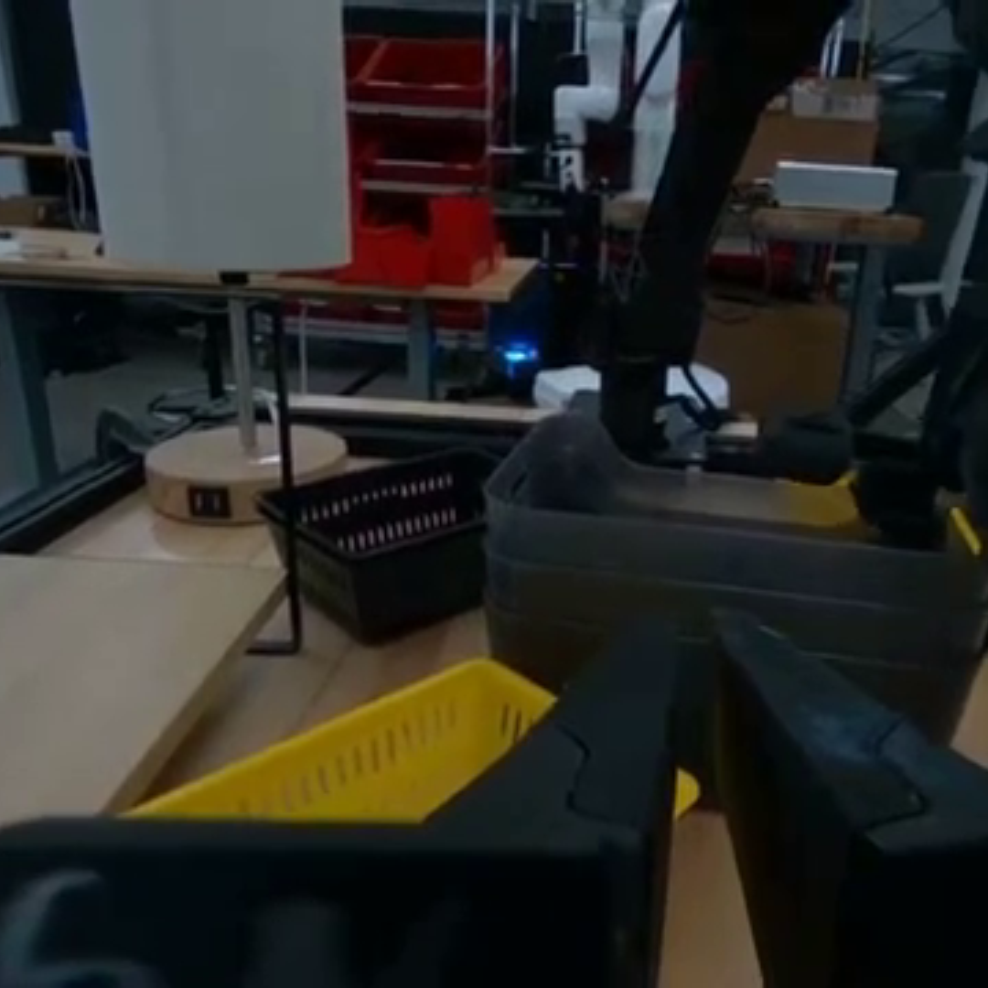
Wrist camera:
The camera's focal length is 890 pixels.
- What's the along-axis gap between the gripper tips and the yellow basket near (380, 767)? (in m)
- about 0.164 m
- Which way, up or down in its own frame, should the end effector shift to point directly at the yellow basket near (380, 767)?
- down
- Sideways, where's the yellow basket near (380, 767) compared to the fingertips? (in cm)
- left: 9.8 cm
